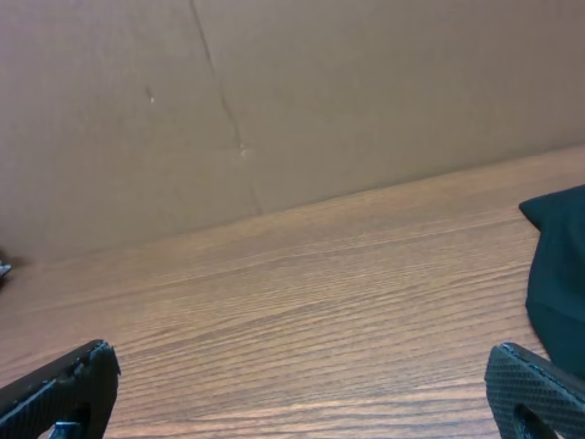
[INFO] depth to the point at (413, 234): 0.479 m
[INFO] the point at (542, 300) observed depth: 0.319 m
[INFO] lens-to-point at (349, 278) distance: 0.435 m
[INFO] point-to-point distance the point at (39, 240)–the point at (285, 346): 0.555 m
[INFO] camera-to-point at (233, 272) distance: 0.513 m
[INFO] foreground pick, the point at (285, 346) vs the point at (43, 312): The point at (285, 346)
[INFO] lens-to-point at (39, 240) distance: 0.698 m
